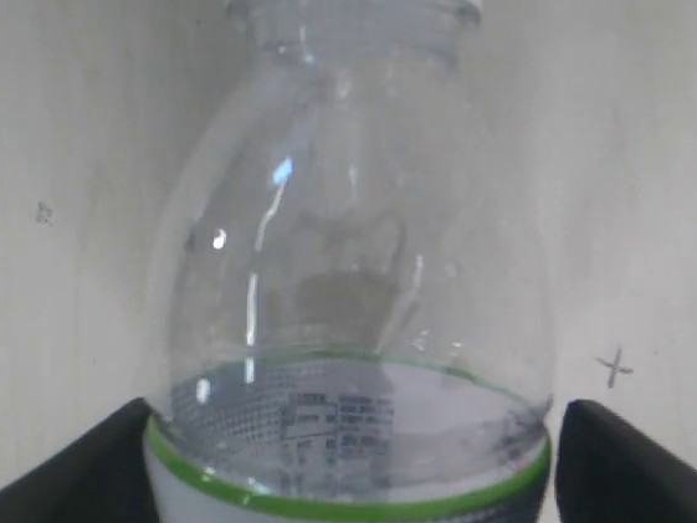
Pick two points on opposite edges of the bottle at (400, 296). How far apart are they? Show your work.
Physical size ≈ 9.7 cm
Edges: (148, 296), (547, 296)
Size in pixels = 547 - 148 = 399 px
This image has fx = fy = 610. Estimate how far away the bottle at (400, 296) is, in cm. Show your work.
Distance from the camera = focal length · physical size / size in pixels = 610 · 9.7 / 399 = 14.8 cm
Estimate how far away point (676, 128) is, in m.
0.146
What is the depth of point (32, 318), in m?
0.147
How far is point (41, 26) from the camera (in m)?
0.136
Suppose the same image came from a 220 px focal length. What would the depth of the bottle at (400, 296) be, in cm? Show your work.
Distance from the camera = focal length · physical size / size in pixels = 220 · 9.7 / 399 = 5.3 cm
